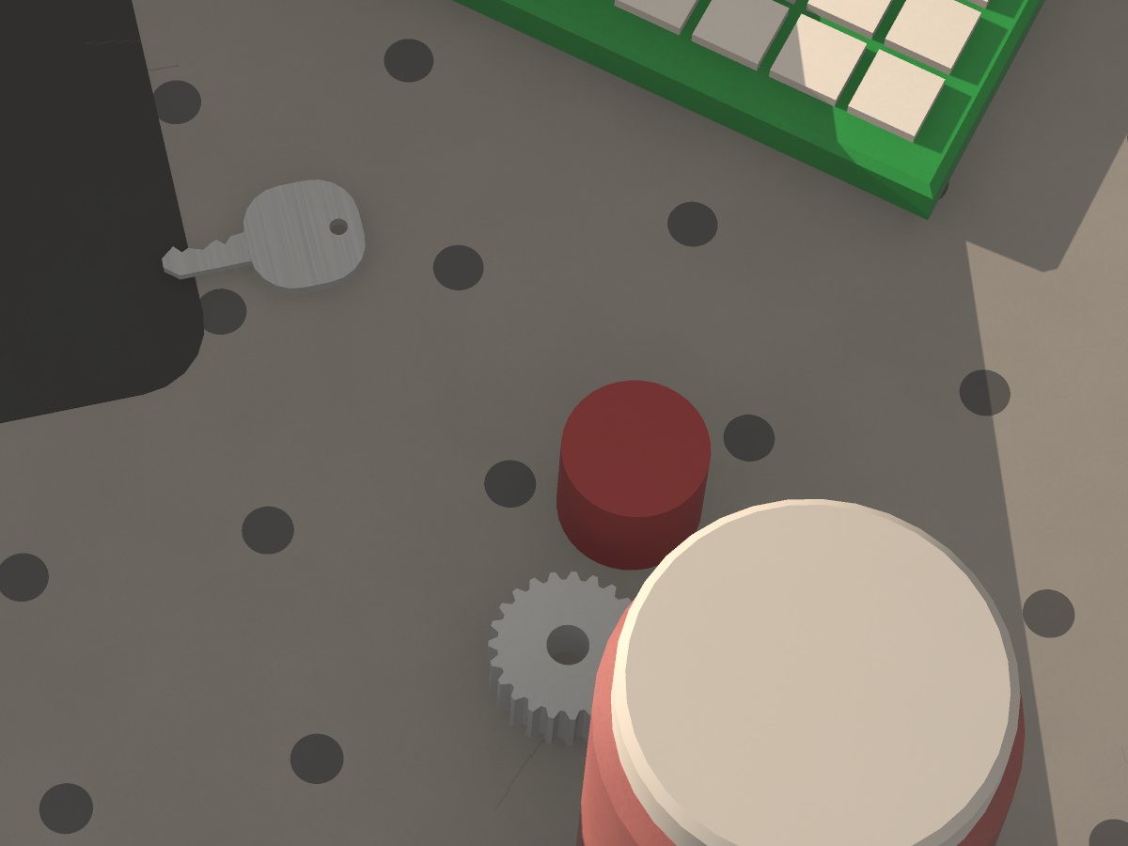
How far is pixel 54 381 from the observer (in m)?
0.959

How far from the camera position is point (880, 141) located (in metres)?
0.974

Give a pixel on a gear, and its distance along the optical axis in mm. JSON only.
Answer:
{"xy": [544, 635], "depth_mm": 922}

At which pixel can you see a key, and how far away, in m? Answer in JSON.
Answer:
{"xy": [287, 241], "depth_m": 0.971}

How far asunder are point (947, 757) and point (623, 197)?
221 millimetres

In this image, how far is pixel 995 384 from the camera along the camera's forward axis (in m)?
0.967

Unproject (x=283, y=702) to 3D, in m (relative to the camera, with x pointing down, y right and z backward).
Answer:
(0.058, -0.058, -0.930)

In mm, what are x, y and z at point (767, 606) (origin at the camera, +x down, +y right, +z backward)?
(33, 37, -809)

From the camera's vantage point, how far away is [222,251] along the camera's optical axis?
970 millimetres

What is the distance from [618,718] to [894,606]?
0.179ft

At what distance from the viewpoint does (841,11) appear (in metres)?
0.984

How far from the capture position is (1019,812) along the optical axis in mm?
926

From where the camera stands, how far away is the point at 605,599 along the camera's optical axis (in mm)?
926

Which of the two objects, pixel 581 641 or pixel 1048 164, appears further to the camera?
pixel 1048 164

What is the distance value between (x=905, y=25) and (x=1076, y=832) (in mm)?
184

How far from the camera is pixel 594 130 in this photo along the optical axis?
98.9cm

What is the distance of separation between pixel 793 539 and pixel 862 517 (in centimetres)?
1.3
